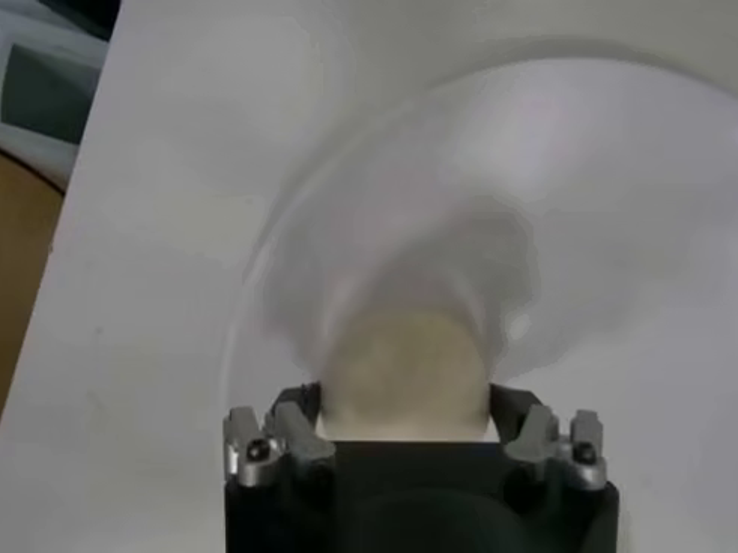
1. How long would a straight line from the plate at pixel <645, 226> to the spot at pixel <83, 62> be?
Approx. 83.6 cm
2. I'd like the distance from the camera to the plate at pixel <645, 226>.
Approx. 23.5 cm
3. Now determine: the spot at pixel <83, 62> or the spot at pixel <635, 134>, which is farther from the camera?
The spot at pixel <83, 62>
